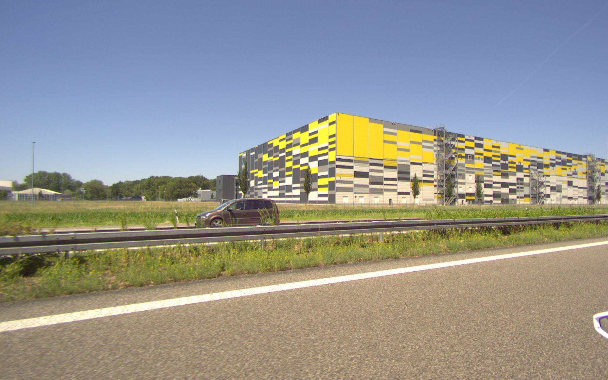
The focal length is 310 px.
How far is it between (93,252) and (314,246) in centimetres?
499

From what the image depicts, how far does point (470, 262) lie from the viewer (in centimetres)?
694

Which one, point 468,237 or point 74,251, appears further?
point 468,237

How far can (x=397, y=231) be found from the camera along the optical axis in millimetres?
12013

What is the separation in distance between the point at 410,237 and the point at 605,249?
5.43m

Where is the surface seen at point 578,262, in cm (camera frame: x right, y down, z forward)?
(638, 158, 730)

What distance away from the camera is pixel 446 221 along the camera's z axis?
11.2 meters

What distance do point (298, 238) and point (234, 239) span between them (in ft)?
6.29

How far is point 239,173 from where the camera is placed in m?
63.4

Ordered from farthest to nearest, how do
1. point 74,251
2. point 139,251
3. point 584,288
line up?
point 139,251 → point 74,251 → point 584,288

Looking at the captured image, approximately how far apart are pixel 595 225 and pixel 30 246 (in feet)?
67.2

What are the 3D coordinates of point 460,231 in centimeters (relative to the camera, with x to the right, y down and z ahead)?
(567, 138, 1144)

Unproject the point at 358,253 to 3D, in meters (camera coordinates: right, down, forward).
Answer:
(1.28, 1.43, 7.57)

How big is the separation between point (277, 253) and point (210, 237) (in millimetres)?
1574

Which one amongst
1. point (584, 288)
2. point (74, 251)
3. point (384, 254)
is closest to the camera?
point (584, 288)

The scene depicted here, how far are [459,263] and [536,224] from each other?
950 centimetres

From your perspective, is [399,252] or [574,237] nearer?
[399,252]

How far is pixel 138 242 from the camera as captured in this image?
6313 millimetres

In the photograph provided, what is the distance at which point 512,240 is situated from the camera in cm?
1044

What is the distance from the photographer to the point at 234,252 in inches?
268

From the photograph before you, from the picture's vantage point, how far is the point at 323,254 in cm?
701

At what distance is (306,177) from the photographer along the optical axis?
71.0 metres

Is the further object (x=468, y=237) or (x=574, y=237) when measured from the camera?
(x=574, y=237)
